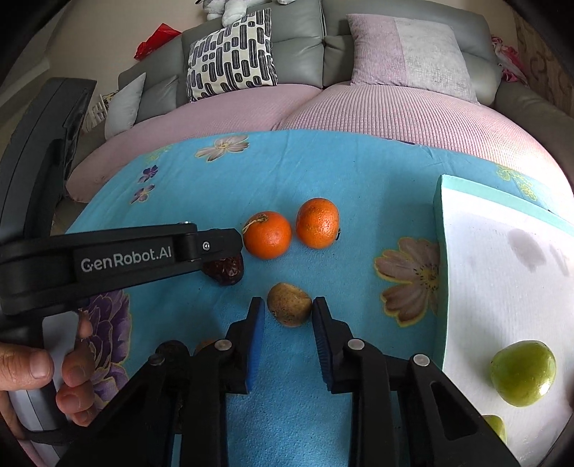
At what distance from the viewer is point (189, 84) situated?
0.639 meters

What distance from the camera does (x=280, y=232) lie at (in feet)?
0.487

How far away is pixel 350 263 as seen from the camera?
0.147 m

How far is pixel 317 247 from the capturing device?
0.151 m

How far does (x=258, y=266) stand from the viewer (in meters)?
0.158

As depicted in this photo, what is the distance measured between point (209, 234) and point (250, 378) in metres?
0.082

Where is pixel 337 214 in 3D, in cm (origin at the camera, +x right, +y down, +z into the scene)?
(3.5, -2.2, 14.5)

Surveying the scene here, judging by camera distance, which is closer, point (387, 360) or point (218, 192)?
point (387, 360)

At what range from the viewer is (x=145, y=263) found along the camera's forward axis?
59mm

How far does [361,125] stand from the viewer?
0.307 metres

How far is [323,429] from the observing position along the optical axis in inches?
3.24

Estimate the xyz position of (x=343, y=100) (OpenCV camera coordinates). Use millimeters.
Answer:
(123, -316, 385)

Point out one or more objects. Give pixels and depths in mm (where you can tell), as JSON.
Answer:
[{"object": "tan lumpy fruit", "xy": [289, 303], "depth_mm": 116}, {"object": "green fruit", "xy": [521, 373]}, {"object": "tray", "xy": [440, 230]}]

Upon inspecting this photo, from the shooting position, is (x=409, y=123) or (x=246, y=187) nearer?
(x=246, y=187)

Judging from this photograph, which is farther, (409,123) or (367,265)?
(409,123)

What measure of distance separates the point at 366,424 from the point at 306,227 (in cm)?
12.0

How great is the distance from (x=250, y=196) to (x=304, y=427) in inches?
7.62

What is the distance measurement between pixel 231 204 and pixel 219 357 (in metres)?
0.162
